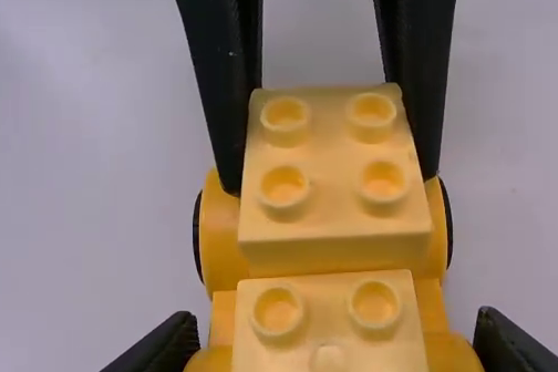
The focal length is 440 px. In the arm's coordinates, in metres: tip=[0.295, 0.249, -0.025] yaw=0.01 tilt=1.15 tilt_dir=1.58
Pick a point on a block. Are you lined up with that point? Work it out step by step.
Block: pixel (328, 353)
Spot straight below the gripper: (334, 334)
Error right in the image ~ -0.001 m
Error up in the image ~ -0.011 m
Image right, in the arm's axes = (cos(yaw), sin(yaw)) = (cos(0.01), sin(0.01)) = (1.000, 0.010)
Image up, in the arm's axes = (-sin(yaw), cos(yaw)) = (-0.010, 1.000)
Move = error right * image right + error up * image up = -0.001 * (1.000, 0.010) + (-0.011) * (-0.010, 1.000) = (-0.001, -0.011) m
Target = tip + move = (0.295, 0.249) + (-0.001, -0.011) = (0.294, 0.238) m
Length of the move = sqrt((-0.001)**2 + (-0.011)**2) = 0.011 m
Lined up (within 0.02 m)? 0.011 < 0.02, so yes
